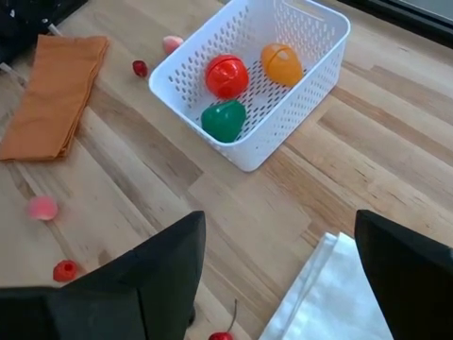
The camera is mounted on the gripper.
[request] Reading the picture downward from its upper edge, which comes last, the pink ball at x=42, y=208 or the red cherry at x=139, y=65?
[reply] the pink ball
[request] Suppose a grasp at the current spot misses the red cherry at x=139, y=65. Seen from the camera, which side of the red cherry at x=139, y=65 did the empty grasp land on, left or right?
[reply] right
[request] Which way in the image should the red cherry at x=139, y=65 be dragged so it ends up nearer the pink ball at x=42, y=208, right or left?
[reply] left
